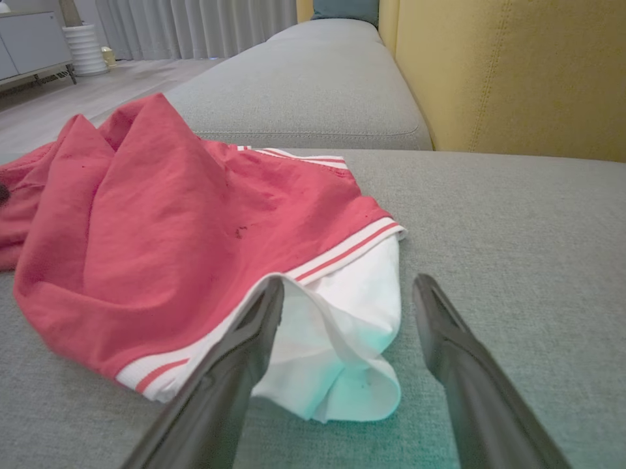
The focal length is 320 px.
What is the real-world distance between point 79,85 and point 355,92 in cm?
290.6

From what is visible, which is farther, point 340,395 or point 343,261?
point 343,261

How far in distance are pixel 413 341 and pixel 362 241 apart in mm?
63

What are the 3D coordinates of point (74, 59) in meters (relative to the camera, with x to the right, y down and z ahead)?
(-1.919, -1.407, 2.800)

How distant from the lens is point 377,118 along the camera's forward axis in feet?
1.750

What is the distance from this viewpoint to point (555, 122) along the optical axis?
404 mm

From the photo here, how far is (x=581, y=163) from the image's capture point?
0.313 m

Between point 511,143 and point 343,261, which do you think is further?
point 511,143

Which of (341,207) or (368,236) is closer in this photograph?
(368,236)

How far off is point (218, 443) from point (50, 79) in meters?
3.716

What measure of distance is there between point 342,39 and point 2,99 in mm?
2560

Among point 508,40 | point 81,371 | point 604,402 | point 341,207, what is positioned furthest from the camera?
point 508,40

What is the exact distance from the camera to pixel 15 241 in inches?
7.62

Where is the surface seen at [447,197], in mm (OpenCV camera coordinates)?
(102, -29, 240)

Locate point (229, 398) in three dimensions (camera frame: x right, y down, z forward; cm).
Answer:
(-1.8, 3.6, 6.9)

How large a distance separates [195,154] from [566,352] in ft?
0.701

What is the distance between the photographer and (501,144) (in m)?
0.438

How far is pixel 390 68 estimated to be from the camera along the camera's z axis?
2.815ft

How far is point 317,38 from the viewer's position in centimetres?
122.1

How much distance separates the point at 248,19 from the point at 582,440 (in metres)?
3.791

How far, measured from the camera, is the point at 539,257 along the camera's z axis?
0.586 feet

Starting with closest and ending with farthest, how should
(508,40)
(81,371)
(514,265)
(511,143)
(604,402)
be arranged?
1. (604,402)
2. (81,371)
3. (514,265)
4. (508,40)
5. (511,143)

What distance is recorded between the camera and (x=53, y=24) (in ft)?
8.304
